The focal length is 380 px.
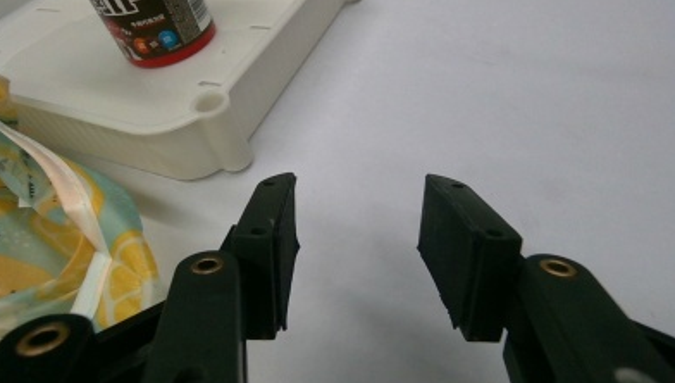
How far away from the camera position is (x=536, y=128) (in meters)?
0.171

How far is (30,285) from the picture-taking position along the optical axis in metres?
0.131

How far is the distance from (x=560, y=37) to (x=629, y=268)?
0.459 feet

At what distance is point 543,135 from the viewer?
6.61 inches

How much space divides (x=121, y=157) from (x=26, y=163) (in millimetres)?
41

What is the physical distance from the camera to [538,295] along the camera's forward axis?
0.212 ft

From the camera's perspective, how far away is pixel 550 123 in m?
0.172

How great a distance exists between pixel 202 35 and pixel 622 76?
23.8 cm

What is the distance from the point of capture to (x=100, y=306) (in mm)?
108

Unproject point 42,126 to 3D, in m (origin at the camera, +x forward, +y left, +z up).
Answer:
(0.185, 0.150, 0.033)

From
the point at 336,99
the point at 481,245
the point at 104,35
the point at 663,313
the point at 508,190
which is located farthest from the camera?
the point at 104,35

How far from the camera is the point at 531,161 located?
0.160 metres

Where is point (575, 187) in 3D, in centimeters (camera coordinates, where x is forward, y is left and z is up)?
(15.0, -9.4, 0.2)

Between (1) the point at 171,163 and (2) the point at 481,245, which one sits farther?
(1) the point at 171,163

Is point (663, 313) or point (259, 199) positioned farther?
point (663, 313)

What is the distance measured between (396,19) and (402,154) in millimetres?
118

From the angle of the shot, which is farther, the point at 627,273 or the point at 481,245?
the point at 627,273

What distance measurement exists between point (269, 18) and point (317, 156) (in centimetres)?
13.9

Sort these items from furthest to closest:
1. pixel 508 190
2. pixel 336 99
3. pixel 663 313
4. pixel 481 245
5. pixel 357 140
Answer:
pixel 336 99 → pixel 357 140 → pixel 508 190 → pixel 663 313 → pixel 481 245

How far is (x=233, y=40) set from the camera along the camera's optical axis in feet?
0.813

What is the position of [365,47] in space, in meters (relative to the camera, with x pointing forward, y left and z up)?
(0.227, -0.017, 0.087)

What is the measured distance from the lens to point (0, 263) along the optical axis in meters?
0.132

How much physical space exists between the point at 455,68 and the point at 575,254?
11.6 cm
